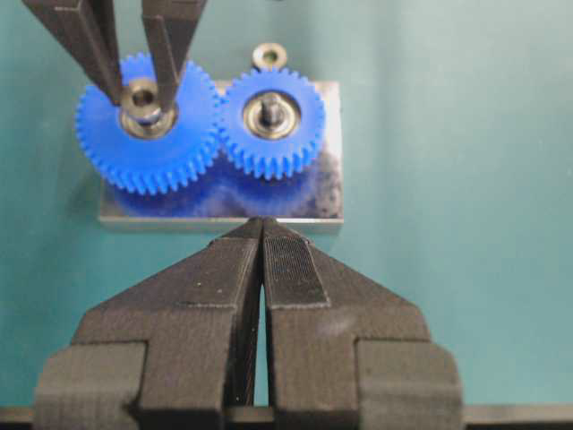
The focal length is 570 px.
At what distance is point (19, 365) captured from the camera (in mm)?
296

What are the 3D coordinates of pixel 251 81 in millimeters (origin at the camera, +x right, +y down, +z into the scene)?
(-13, -68, 298)

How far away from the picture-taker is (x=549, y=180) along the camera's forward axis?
1.107 ft

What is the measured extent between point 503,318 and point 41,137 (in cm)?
28.8

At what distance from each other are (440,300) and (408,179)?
0.07 m

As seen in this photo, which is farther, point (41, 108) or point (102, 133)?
point (41, 108)

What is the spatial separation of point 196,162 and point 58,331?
117 mm

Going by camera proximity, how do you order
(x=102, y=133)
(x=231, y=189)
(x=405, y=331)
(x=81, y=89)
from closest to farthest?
(x=405, y=331), (x=102, y=133), (x=231, y=189), (x=81, y=89)

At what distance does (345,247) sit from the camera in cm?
32.1

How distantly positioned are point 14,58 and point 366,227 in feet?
0.83

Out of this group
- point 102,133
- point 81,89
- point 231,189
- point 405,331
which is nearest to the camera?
point 405,331

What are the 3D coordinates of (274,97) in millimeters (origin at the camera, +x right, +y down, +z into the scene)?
(-1, -57, 286)

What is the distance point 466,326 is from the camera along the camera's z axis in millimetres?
304

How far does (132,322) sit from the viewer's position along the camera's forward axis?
0.253 ft

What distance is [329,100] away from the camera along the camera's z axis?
34.0 centimetres

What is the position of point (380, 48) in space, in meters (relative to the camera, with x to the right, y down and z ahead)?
(0.069, -0.107, 0.374)

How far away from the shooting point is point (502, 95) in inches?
14.18

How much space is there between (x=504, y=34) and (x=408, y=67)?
0.07 meters

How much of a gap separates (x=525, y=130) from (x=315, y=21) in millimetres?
153

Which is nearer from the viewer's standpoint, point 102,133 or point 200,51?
point 102,133

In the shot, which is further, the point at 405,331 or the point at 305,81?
the point at 305,81

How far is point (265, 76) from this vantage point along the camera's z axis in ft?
0.98

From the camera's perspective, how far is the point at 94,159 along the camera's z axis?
28.6 cm
